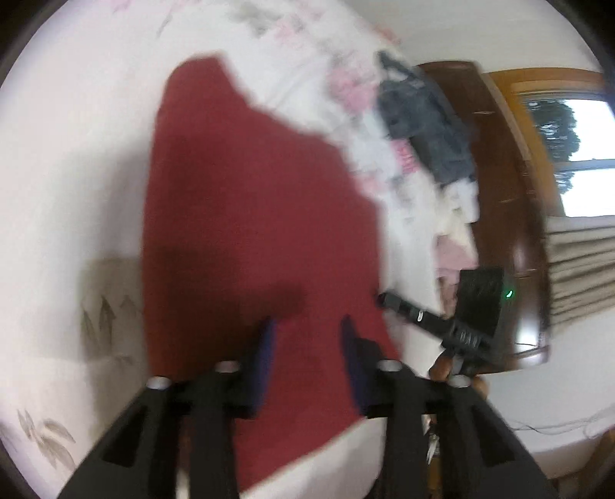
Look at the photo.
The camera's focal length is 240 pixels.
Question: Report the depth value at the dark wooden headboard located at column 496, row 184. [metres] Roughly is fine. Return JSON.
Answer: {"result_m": 0.80}

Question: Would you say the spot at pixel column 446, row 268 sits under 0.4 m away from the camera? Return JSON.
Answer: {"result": false}

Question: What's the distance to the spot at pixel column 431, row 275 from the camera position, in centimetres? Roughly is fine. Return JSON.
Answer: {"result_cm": 51}

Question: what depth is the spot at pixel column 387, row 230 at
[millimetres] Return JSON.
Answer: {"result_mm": 342}

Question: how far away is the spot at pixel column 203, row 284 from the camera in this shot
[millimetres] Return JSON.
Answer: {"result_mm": 120}

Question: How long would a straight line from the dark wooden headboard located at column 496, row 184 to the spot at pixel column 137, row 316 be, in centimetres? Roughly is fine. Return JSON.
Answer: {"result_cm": 127}

